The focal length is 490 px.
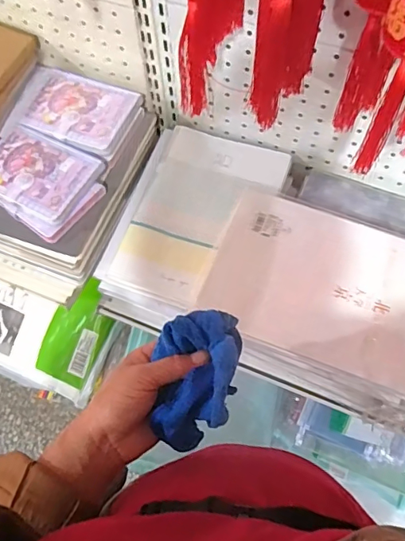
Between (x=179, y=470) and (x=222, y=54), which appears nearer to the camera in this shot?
(x=179, y=470)

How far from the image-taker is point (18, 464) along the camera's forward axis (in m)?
0.382

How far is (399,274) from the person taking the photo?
565mm

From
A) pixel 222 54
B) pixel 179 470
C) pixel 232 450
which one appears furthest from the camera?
pixel 222 54

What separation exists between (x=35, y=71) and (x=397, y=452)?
81.0cm

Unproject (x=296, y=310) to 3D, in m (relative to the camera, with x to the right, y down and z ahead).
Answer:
(0.106, 0.047, 0.556)

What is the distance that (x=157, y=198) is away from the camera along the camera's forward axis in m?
0.690

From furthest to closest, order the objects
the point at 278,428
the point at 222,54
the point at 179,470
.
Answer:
1. the point at 278,428
2. the point at 222,54
3. the point at 179,470

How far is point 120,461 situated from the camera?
1.317 ft

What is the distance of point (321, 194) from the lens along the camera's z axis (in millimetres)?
680

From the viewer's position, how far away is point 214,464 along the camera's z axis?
433 mm

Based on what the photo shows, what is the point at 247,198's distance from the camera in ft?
2.021

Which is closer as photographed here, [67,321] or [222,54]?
[222,54]

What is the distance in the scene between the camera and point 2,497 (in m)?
0.366

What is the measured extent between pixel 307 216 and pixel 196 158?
19.7 cm

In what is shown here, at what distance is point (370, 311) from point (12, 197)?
1.510 feet

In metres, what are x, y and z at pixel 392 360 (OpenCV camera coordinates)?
(0.204, 0.098, 0.526)

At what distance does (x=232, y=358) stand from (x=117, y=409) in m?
0.103

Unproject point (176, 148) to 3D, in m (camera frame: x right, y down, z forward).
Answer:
(-0.038, -0.174, 0.720)

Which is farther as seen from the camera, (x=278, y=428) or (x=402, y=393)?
(x=278, y=428)

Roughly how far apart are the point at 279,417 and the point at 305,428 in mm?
43

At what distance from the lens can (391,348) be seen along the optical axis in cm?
53.3

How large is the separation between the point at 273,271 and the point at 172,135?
28.2 cm
